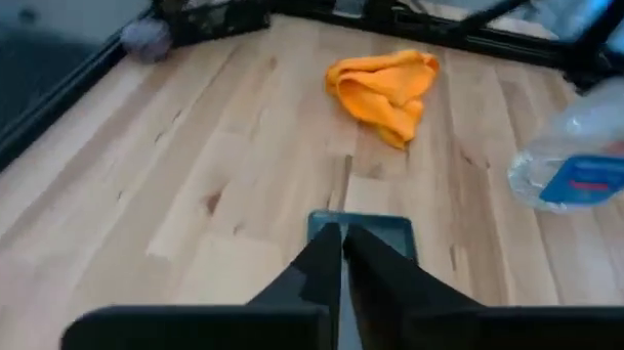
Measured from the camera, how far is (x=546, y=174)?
35.7 cm

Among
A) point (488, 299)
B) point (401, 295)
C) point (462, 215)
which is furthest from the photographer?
point (462, 215)

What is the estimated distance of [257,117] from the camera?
1.447 ft

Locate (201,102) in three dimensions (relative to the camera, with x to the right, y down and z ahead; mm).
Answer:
(-148, -97, 448)

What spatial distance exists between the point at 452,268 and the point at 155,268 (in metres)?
0.286

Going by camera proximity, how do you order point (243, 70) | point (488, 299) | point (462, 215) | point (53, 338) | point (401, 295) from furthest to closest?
point (243, 70), point (462, 215), point (488, 299), point (53, 338), point (401, 295)

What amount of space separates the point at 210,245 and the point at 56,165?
20.2cm

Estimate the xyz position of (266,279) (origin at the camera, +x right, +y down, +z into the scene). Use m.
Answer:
(-0.042, 0.097, 0.305)

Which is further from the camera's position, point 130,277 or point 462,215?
point 462,215

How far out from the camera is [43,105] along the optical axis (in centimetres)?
39.4

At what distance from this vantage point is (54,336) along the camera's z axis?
0.261 meters

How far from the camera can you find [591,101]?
0.318 meters

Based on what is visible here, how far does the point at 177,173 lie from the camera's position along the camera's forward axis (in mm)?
371

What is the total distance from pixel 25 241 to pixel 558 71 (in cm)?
80.1

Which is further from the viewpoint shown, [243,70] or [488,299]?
[243,70]

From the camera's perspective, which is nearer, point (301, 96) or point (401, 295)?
point (401, 295)

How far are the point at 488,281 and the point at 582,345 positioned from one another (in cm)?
33.4

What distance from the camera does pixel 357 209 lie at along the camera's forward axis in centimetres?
36.3

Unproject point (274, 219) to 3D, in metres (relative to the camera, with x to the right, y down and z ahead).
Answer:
(-0.039, 0.047, 0.346)

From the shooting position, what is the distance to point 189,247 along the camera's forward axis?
318 mm

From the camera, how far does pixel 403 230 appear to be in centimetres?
34.8

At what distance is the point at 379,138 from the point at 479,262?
0.190m

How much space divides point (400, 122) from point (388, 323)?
39.0 cm
